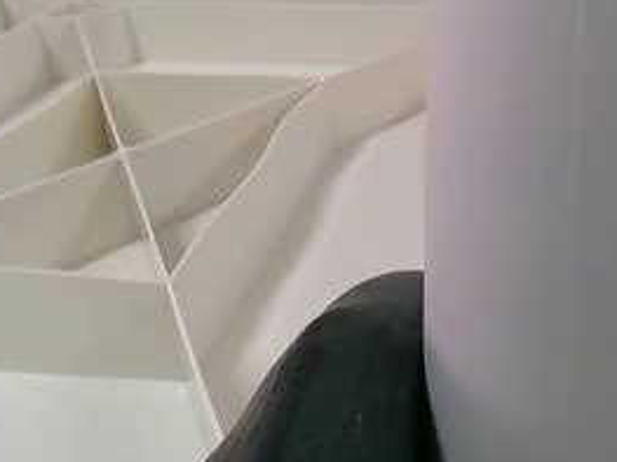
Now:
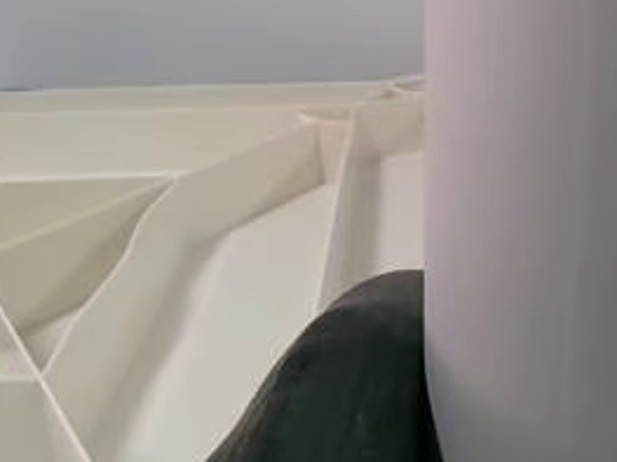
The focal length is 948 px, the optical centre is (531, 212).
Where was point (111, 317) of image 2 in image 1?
[244, 220]
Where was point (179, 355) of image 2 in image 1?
[305, 263]
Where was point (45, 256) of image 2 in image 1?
[193, 152]
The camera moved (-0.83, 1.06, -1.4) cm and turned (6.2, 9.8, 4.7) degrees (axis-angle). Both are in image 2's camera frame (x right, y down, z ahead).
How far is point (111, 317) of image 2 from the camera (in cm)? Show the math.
Same point in image 1: (244, 220)
Lens distortion: small
With the camera's turn undone = (244, 220) rotated by (-6.2, -9.8, -4.7) degrees = (58, 360)
Parallax in x = 58 − 111 = -53 px
Pixels from centre = 58 − 531 = -473 px
Depth = (focal length × move right − pixels from centre × move ahead) ÷ parallax = (948 × (-0.83) − (-473) × (-1.4)) ÷ (-53) = (-786.84 − 662.2) ÷ (-53) = -1449.04 ÷ (-53) = 27.3 cm
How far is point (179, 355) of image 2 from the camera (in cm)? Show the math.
Same point in image 1: (305, 263)
Lens distortion: small
With the camera's turn undone = (305, 263) rotated by (-6.2, -9.8, -4.7) degrees = (130, 400)
Parallax in x = 130 − 179 = -49 px
Pixels from centre = 130 − 531 = -401 px
Depth = (focal length × move right − pixels from centre × move ahead) ÷ parallax = (948 × (-0.83) − (-401) × (-1.4)) ÷ (-49) = (-786.84 − 561.4) ÷ (-49) = -1348.24 ÷ (-49) = 27.5 cm
